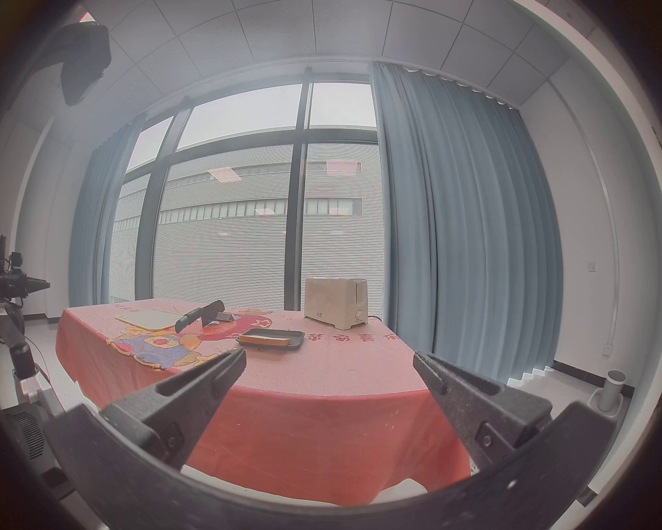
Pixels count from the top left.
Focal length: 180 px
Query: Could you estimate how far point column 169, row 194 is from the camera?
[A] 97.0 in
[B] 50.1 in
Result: B
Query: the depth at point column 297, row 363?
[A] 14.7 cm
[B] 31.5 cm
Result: B
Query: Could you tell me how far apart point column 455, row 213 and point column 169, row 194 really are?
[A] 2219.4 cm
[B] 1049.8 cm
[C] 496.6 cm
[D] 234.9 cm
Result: D
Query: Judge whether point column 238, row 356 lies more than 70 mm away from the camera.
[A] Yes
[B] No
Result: A
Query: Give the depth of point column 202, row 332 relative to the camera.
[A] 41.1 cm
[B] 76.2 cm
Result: A
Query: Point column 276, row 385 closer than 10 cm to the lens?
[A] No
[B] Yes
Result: A
